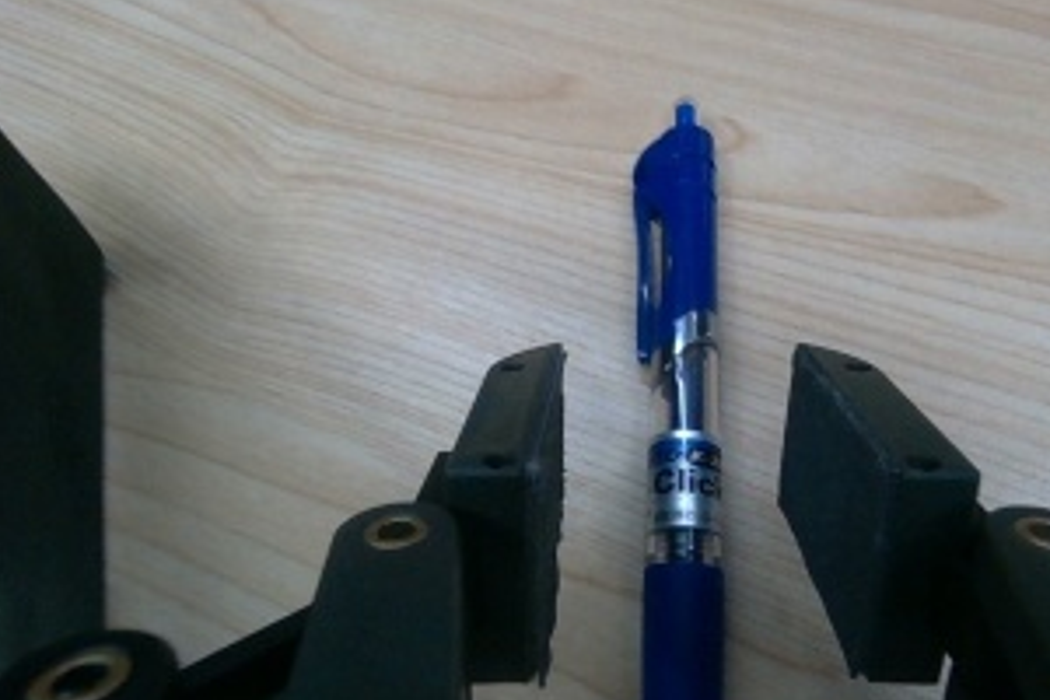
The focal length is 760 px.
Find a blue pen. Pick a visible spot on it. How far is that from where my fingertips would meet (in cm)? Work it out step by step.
Where the fingertips would meet: pixel (660, 435), depth ~ 11.2 cm
Blue pen: pixel (687, 180), depth ~ 14.2 cm
Forward = object depth - fingertip depth = 14.2 - 11.2 = 3.0 cm
Right of the fingertips ~ 0.8 cm
Down from the fingertips ~ -4.5 cm
Distance = sqrt(forward**2 + right**2 + down**2) = sqrt(3.0**2 + 0.8**2 + (-4.5)**2) = 5.5 cm
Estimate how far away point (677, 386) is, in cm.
12.4
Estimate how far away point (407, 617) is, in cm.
6.0
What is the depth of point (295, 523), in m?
0.127
